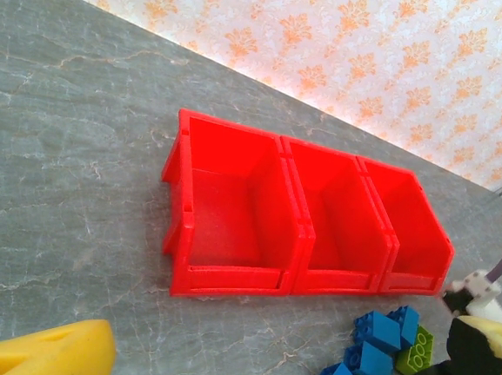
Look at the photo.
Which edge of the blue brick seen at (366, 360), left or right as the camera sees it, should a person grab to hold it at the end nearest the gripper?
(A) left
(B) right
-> A
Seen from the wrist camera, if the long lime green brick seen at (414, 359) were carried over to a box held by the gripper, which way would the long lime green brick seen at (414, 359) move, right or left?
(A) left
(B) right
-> A
